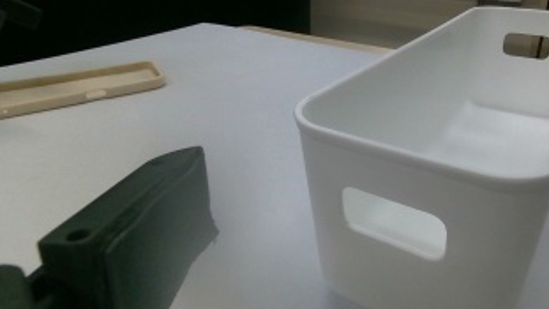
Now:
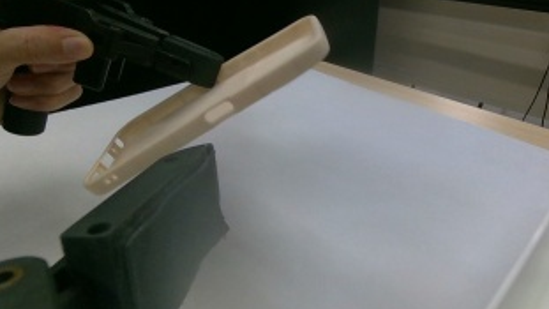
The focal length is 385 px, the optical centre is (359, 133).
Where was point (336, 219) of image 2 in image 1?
[257, 124]
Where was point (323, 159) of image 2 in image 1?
[247, 88]
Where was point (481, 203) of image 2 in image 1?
hidden
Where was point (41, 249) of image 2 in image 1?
out of view
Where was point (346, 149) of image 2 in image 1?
[269, 79]
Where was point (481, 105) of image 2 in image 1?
hidden
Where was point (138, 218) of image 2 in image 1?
on the gripper
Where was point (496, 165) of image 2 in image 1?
hidden
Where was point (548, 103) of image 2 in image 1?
hidden
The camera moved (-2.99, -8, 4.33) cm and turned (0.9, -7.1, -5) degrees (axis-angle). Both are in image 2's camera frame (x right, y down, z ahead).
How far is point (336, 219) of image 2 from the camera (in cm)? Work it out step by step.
Same point in image 1: (257, 124)
Lens distortion: small
Without the rotation = (257, 124) rotated by (-0.9, 7.1, 5) degrees = (308, 124)
Disparity in y = 124 - 219 = -95 px
Pixels from centre = 124 - 133 = -9 px
Depth = (focal length * move down - pixels from centre * move ahead) / disparity = (385 * (-8) - (-9) * 4.33) / (-95) = (-3080 - (-38.97)) / (-95) = -3041.03 / (-95) = 32.0 cm
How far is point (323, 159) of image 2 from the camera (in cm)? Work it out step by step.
Same point in image 1: (247, 88)
Lens distortion: small
Without the rotation = (247, 88) rotated by (-0.9, 7.1, 5) degrees = (301, 88)
Disparity in y = 88 - 159 = -71 px
Pixels from centre = 88 - 133 = -45 px
Depth = (focal length * move down - pixels from centre * move ahead) / disparity = (385 * (-8) - (-45) * 4.33) / (-71) = (-3080 - (-194.85)) / (-71) = -2885.15 / (-71) = 40.6 cm
